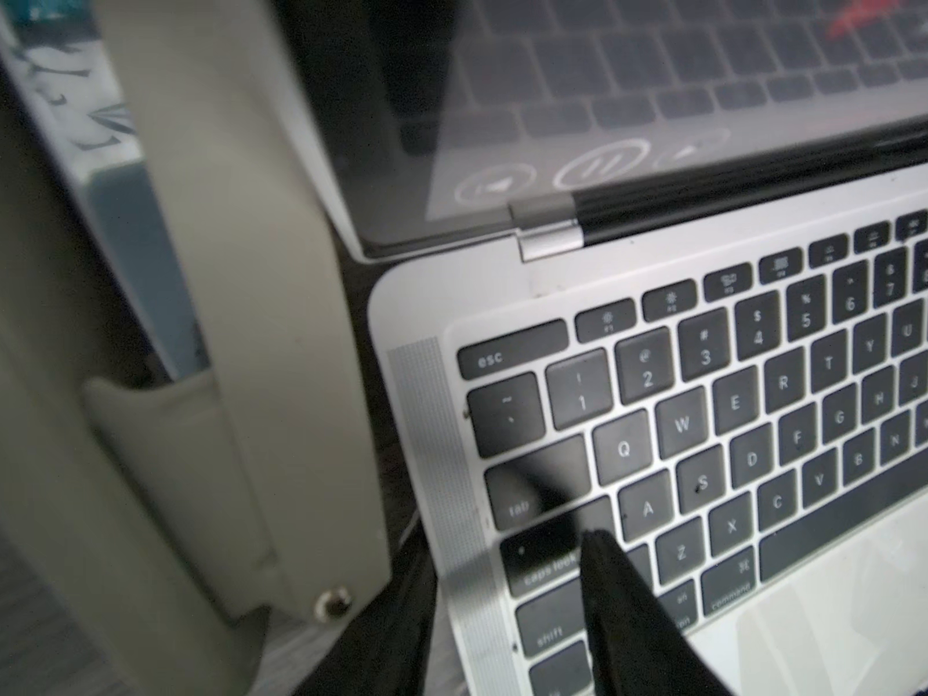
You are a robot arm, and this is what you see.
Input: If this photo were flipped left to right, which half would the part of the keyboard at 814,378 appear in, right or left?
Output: left
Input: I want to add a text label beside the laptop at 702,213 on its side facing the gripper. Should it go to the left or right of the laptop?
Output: left
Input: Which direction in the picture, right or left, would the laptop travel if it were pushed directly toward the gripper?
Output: left
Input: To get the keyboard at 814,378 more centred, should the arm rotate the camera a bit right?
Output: yes
